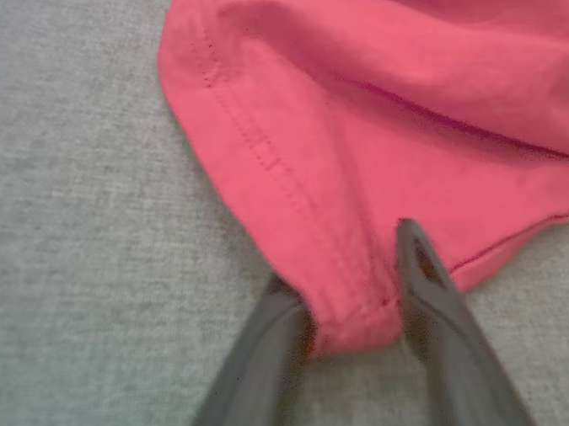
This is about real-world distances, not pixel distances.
distance from the spot at pixel [204, 323] to the spot at pixel [564, 425] is roughly 0.083 m
In this image, the depth of the spot at pixel [489, 138] is roughly 0.132 m.
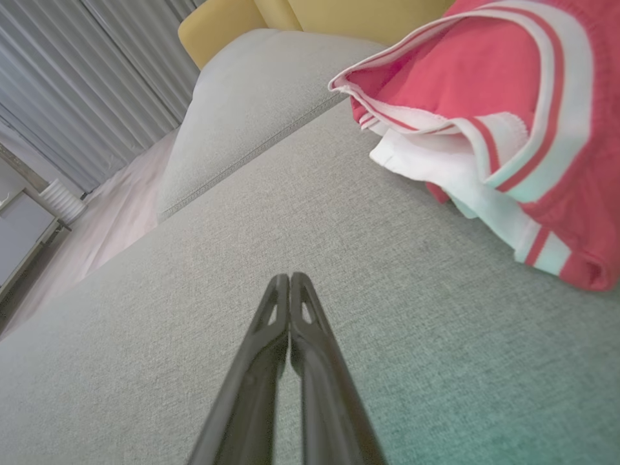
distance from the spot at pixel [341, 322] to the spot at pixel [389, 425] is roughly 0.050 m
In this image, the depth of the spot at pixel [316, 335] is roughly 0.074 m.
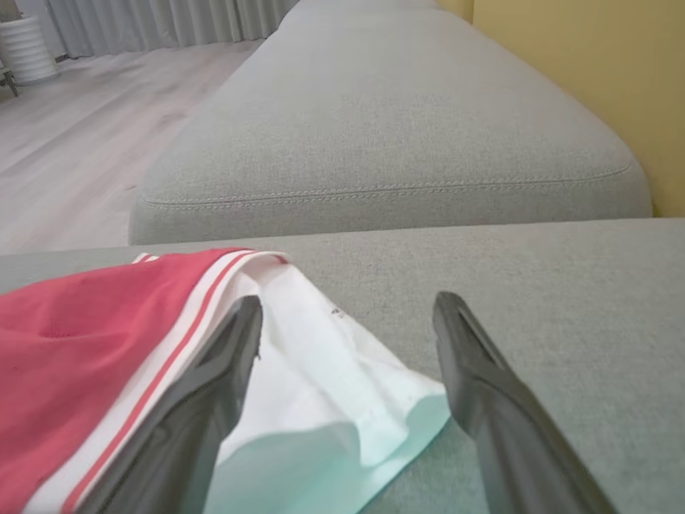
distance from the spot at pixel [276, 130] to the spot at pixel [92, 402] is roughly 0.395 m
In this image, the depth of the spot at pixel [276, 130] is roughly 0.487 m.
